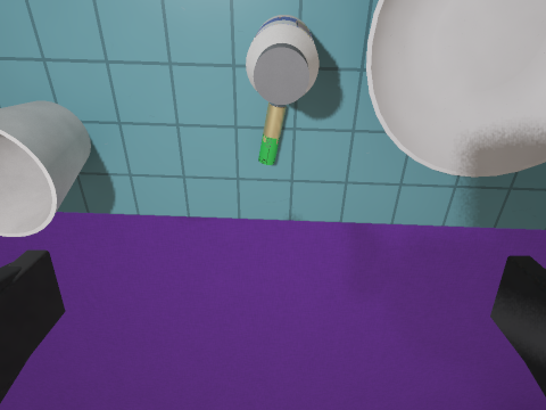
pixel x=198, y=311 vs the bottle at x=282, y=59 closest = the bottle at x=282, y=59
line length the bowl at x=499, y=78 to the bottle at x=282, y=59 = 18cm
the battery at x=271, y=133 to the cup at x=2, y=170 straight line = 22cm
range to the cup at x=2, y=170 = 31cm
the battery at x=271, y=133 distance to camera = 30cm
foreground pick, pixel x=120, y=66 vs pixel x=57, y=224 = pixel x=120, y=66
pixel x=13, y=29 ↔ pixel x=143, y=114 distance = 11cm
